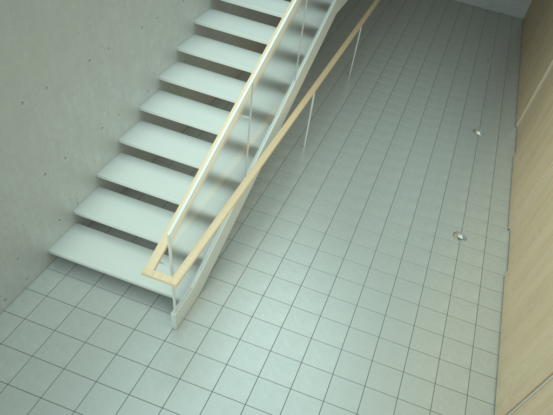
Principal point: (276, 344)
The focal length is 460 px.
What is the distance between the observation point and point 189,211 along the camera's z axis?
12.5 ft

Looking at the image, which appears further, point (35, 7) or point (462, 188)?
point (462, 188)

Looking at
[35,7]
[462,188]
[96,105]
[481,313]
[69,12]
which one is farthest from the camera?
[462,188]

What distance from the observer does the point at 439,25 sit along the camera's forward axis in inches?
410

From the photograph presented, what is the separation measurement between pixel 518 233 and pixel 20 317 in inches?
226

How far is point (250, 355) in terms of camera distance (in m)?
4.42

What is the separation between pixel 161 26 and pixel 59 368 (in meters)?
4.01

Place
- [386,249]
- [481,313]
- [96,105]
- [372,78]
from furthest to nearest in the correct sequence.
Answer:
[372,78] → [386,249] → [481,313] → [96,105]

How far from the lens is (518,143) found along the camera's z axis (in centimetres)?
742

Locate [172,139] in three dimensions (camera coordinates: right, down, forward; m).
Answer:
(-1.20, -2.37, 5.28)

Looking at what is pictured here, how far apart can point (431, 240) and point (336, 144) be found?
7.43 feet

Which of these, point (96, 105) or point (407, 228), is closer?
point (96, 105)

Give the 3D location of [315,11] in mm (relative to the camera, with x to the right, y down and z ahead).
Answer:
(440, -3802, 5229)

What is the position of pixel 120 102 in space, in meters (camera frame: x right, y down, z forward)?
(-1.69, -2.62, 4.95)

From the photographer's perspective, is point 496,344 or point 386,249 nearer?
point 496,344

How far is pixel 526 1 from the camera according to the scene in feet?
36.5

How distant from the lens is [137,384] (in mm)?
4088

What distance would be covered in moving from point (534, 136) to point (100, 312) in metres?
6.33

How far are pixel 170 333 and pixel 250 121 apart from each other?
2.21m

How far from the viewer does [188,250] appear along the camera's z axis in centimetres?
411

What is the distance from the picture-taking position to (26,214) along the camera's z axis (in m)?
4.22

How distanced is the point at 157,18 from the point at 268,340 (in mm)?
3798

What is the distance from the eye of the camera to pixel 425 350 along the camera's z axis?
4732mm
